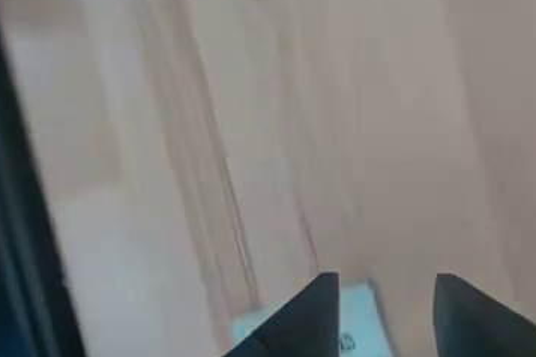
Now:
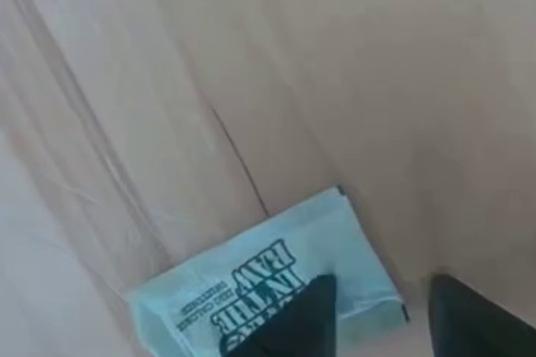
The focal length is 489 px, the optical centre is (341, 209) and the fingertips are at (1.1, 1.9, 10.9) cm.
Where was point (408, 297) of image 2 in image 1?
out of view
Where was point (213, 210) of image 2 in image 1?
[292, 280]
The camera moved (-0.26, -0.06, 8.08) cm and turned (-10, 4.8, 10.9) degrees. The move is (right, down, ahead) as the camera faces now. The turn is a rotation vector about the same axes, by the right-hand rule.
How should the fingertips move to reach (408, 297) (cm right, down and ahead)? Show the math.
Same point in image 1: out of view, so can't triangulate
Depth ≈ 11.1 cm
Right of the camera = (x − centre x) × depth ÷ focal length = (408 − 341) × 11.1 ÷ 489 = 1.5 cm
Down from the camera = (y − centre y) × depth ÷ focal length = (297 − 209) × 11.1 ÷ 489 = 2.0 cm
Offset = (right, down, depth) − fingertips = (1.5, 2.0, 11.1) − (1.1, 1.9, 10.9) = (0.4, 0.1, 0.2) cm
Would the fingertips close on that exact spot? yes
